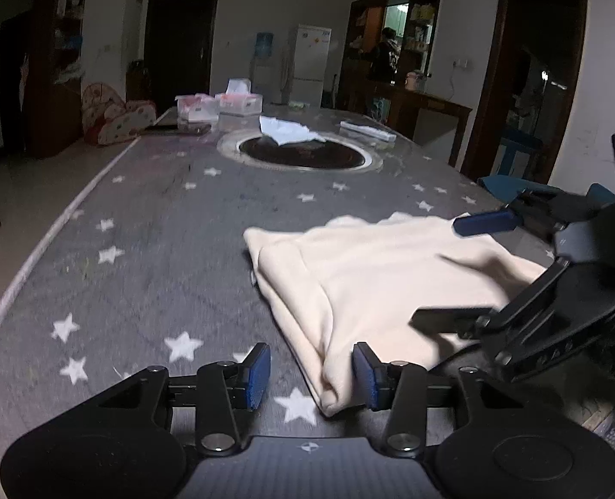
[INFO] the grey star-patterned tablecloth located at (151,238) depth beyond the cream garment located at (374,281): 50 millimeters
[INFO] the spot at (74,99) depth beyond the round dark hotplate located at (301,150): 2164 millimeters
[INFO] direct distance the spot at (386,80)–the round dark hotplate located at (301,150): 4229 millimeters
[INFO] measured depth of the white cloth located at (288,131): 681 millimeters
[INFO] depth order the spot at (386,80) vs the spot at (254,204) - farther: the spot at (386,80)
